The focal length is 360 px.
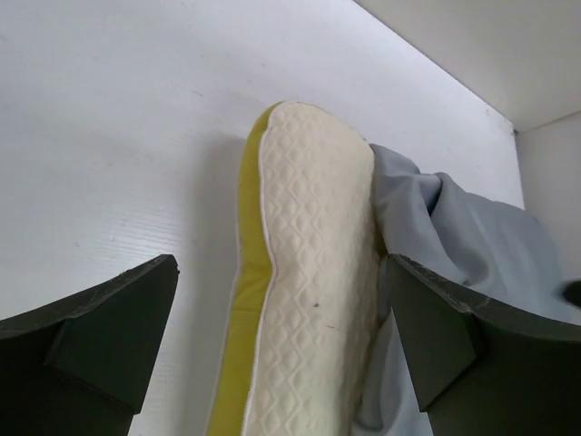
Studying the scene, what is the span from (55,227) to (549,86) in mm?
841

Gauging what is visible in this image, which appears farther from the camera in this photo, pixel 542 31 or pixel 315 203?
pixel 542 31

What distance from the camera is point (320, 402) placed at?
9.06 inches

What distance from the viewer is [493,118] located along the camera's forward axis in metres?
0.745

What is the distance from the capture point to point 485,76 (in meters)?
0.668

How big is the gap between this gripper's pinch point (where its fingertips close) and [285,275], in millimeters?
97

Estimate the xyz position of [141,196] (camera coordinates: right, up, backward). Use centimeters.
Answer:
(-12.4, 1.8, -29.4)

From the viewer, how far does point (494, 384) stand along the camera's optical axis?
0.071 meters

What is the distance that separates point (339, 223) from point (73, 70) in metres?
0.245

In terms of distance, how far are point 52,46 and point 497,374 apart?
0.350 m

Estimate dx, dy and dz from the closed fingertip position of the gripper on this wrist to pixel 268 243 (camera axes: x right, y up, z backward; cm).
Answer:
(-1.0, -0.1, -9.9)

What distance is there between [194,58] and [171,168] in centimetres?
12.1

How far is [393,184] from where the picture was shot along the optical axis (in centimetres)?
31.0

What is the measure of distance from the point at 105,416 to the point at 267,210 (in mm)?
173

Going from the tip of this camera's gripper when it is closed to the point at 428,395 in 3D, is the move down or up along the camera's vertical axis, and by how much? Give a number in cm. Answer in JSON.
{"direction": "down", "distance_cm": 3.7}

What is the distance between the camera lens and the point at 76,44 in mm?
289

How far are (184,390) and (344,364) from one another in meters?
0.130

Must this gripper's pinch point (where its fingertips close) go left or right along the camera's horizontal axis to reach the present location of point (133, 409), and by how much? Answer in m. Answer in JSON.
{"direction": "left", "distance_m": 0.044}

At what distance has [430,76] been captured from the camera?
620mm

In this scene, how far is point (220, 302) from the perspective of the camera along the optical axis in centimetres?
31.1

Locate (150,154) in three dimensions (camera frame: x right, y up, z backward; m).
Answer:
(-0.122, 0.055, -0.306)

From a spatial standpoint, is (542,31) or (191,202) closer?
(191,202)

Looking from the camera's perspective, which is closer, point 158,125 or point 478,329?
point 478,329

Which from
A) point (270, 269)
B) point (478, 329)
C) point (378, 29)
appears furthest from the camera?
point (378, 29)

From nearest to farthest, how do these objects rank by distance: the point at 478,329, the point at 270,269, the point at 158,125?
1. the point at 478,329
2. the point at 270,269
3. the point at 158,125

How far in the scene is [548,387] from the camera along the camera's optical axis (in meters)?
0.057

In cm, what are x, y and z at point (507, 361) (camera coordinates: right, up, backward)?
(4.1, -2.7, -6.6)
